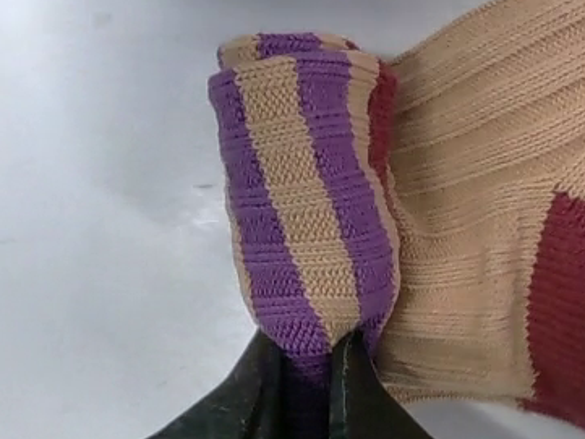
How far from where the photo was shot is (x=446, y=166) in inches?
5.56

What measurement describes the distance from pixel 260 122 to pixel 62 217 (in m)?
0.102

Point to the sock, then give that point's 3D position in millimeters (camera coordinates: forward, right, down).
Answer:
(564, 122), at (131, 57, -20)

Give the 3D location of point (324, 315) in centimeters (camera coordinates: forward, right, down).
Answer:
(12.0, 0.6, 1.8)

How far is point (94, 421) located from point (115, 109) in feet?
0.306

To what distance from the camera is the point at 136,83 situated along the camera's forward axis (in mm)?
189

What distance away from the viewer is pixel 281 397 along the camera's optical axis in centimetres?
9.7

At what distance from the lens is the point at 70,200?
198 millimetres

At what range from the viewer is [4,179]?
21.0cm

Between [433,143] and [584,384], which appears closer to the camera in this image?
[584,384]

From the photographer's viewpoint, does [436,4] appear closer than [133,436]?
Yes

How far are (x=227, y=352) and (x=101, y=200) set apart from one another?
60 mm

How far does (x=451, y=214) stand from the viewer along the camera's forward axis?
0.139m

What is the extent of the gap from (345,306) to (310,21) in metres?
0.082

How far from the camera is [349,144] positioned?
0.123m

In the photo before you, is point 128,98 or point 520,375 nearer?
point 520,375

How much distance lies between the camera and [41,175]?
0.203 m

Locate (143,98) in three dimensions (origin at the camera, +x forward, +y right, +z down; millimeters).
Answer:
(188, -42, -34)
